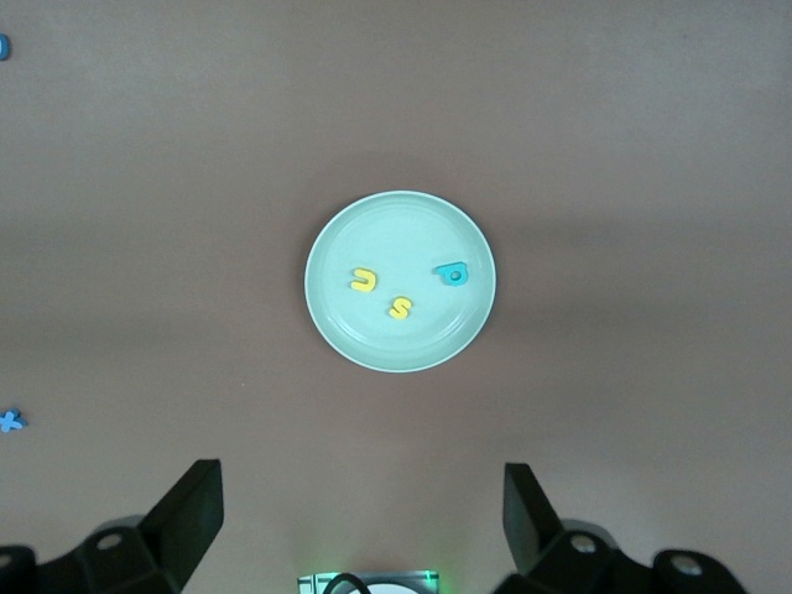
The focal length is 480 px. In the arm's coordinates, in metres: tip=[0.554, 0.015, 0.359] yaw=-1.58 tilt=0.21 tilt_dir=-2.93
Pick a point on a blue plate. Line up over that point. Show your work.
Blue plate: at (400, 269)
Where the gripper would land: (369, 250)
Error right in the picture ≈ 0.032 m
Error up in the picture ≈ -0.021 m
Picture right, in the arm's axes = (cos(yaw), sin(yaw)) = (cos(-1.58), sin(-1.58)) = (-0.009, -1.000)
Picture up, in the arm's axes = (-sin(yaw), cos(yaw)) = (1.000, -0.009)
Move = error right × picture right + error up × picture up = 0.032 × (-0.009, -1.000) + (-0.021) × (1.000, -0.009) = (-0.021, -0.032) m
Goal = tip + move = (0.554, 0.015) + (-0.021, -0.032) = (0.533, -0.017) m
Distance to move = √((-0.021)² + (-0.032)²) = 0.038 m
Lined up before the move (within 0.02 m)? 0.038 ≥ 0.02, so no
